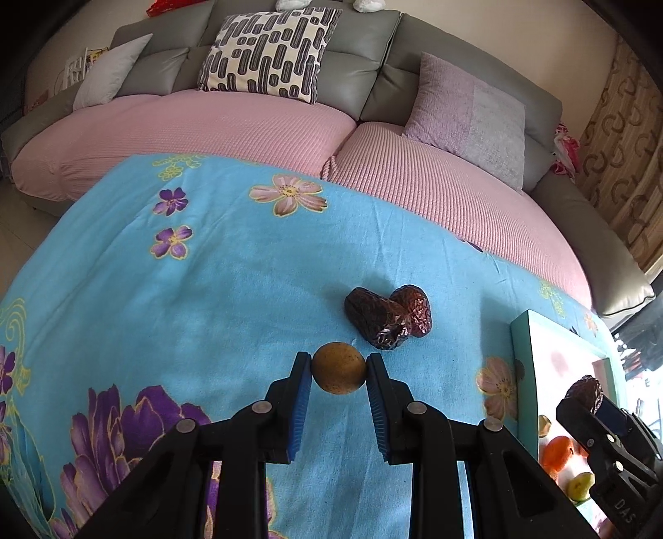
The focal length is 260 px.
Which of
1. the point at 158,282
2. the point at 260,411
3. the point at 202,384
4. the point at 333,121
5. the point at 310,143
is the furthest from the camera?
the point at 333,121

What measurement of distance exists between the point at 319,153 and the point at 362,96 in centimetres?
47.0

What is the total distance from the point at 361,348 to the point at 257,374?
3.10 inches

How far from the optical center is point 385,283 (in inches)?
9.09

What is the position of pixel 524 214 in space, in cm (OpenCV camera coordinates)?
(45.5, -18.8, 46.9)

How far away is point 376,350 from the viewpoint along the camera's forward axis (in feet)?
0.625

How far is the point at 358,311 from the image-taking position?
190 mm

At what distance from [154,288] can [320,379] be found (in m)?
0.154

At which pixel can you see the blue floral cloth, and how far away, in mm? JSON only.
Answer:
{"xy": [231, 290], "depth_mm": 186}

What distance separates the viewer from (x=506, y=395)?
0.635ft

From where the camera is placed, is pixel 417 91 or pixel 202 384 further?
pixel 417 91

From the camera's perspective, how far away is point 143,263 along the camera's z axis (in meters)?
0.172

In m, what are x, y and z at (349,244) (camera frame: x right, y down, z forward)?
(0.014, -0.047, 0.247)

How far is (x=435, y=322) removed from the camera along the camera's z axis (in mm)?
221

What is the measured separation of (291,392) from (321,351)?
3.1cm

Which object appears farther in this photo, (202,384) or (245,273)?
(245,273)

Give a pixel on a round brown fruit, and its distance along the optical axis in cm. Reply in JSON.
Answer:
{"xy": [339, 367], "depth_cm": 10.6}

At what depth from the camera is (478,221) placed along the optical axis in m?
0.380

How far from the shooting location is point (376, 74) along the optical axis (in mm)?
621
